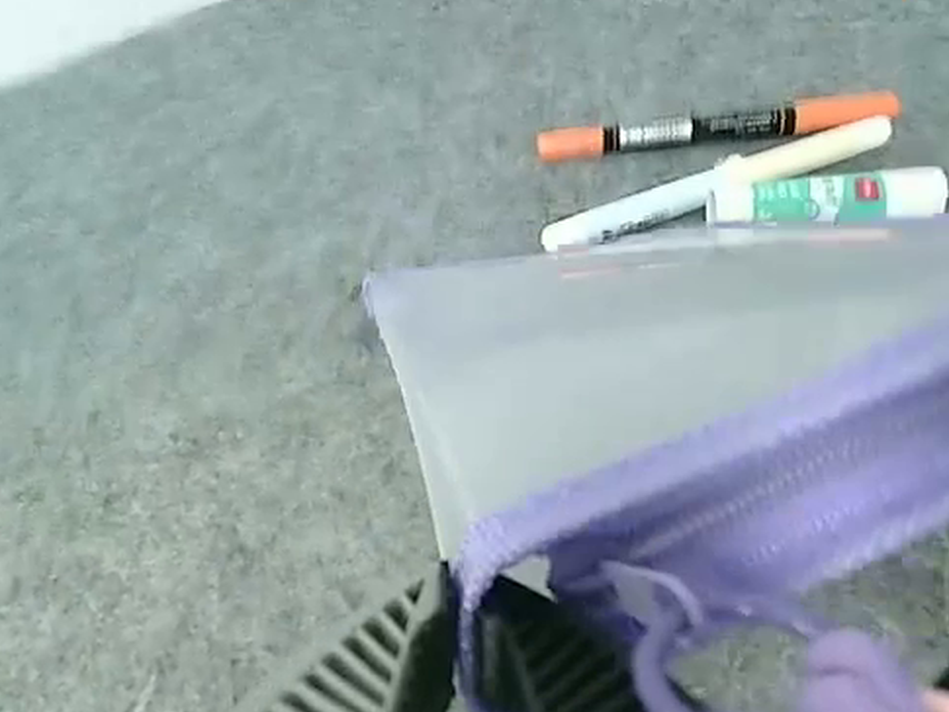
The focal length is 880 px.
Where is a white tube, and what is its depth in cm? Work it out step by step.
Position in the image: (632, 214)
Edges: (543, 243), (889, 122)
Size in the image = √((889 - 543)² + (243 - 122)²) = 367 px
True size ≈ 14.2 cm
Depth = focal length × true size / size in the image = 880 × 14.2 / 367 = 34.0 cm
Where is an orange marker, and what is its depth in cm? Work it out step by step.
Position in the image: (803, 116)
Edges: (539, 149), (898, 105)
Size in the image = √((898 - 539)² + (149 - 105)²) = 362 px
True size ≈ 14.1 cm
Depth = focal length × true size / size in the image = 880 × 14.1 / 362 = 34.3 cm
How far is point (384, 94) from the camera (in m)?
0.373
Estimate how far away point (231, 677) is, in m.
0.256
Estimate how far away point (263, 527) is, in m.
0.279
